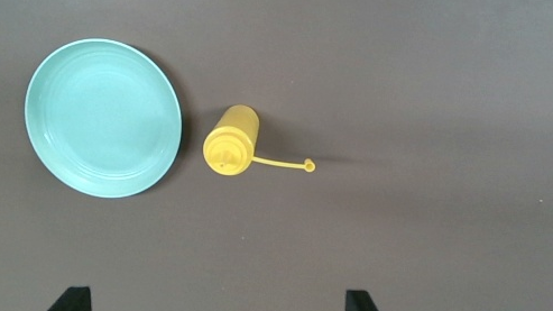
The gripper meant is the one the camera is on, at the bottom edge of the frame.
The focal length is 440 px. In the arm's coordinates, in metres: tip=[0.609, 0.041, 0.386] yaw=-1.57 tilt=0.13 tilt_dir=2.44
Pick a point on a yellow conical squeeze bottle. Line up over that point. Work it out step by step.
Yellow conical squeeze bottle: pixel (229, 147)
Going straight down, the gripper lands at: (265, 122)
Gap right in the picture ≈ -0.027 m
Gap up in the picture ≈ 0.003 m
Picture right, in the arm's axes = (cos(yaw), sin(yaw)) = (cos(-1.57), sin(-1.57)) = (0.001, -1.000)
Picture up, in the arm's axes = (-sin(yaw), cos(yaw)) = (1.000, 0.001)
Move = gap right · picture right + gap up · picture up = -0.027 · (0.001, -1.000) + 0.003 · (1.000, 0.001) = (0.003, 0.027) m
New position = tip + move = (0.609, 0.041) + (0.003, 0.027) = (0.612, 0.068) m
Length of the move = √(0.003² + 0.027²) = 0.027 m
Lined up to begin with (within 0.02 m)? 0.027 ≥ 0.02, so no
